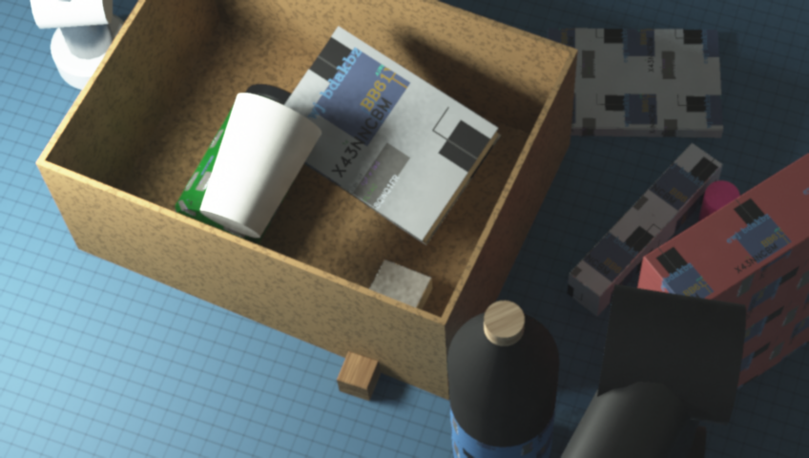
- how far away is the book located at (389, 135) from the camera in this shot
a: 151 centimetres b: 217 centimetres
- a
- Check if the bottle located at (503, 385) is closer to camera than the block located at (359, 376).
a: No b: Yes
- b
- what depth is pixel (301, 33) at
a: 324 centimetres b: 167 centimetres
- b
- how far away is pixel (377, 454) from the camera in this shot
a: 150 centimetres b: 264 centimetres c: 467 centimetres
- a
